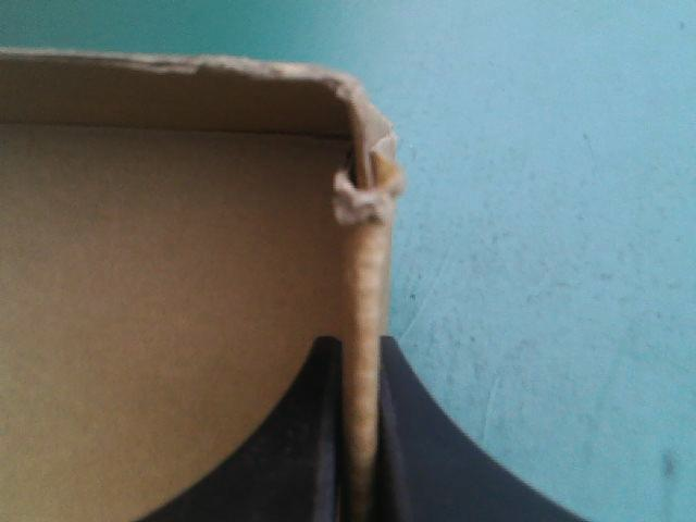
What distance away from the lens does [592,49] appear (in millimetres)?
270

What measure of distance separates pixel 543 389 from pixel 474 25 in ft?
0.59

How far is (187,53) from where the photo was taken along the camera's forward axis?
0.912 feet

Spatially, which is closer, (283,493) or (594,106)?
(283,493)

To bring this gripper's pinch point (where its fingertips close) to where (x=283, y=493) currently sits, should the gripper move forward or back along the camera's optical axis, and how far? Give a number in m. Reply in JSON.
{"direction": "back", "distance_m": 0.058}

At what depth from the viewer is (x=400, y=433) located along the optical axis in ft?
0.27

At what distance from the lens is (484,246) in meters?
0.24

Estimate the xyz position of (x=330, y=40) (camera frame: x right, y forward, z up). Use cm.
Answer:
(-0.9, 27.7, 10.0)

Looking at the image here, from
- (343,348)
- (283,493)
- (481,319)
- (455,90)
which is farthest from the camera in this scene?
(455,90)

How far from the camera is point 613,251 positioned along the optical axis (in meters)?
0.24

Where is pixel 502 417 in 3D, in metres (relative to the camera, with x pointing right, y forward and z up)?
(0.063, 0.219, -0.073)

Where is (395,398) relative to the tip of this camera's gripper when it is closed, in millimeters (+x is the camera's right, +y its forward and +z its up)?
(7, -31, 5)

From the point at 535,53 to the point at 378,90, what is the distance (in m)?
0.08

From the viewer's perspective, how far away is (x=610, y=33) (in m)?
0.27

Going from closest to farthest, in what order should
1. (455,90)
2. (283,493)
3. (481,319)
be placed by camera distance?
(283,493) → (481,319) → (455,90)

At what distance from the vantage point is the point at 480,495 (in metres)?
0.07

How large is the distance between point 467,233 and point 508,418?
0.08 m

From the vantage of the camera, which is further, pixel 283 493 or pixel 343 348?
pixel 343 348

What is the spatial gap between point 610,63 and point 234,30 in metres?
0.19

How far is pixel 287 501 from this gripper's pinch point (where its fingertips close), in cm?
6.0

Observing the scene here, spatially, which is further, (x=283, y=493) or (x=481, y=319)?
(x=481, y=319)

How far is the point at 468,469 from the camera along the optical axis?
0.07m

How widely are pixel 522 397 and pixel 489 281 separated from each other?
49mm

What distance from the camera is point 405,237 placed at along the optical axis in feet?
0.80

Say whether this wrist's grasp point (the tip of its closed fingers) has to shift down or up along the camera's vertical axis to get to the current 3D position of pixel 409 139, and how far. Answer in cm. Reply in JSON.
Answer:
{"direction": "up", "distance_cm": 7.8}

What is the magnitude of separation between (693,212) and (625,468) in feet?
0.38

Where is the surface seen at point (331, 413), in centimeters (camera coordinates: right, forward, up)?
(-0.3, 8.7, -2.9)
